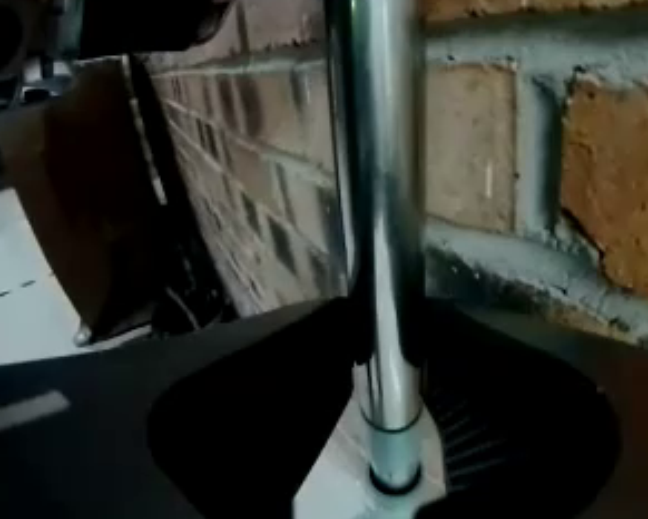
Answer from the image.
true distance the surface at x=522, y=185 to the shiny metal pole located at x=366, y=132 = 0.043 m
true distance the surface at x=145, y=90 to the surface at x=148, y=74 = 0.056 m
true distance the surface at x=479, y=257 to the surface at x=555, y=152 = 0.045 m
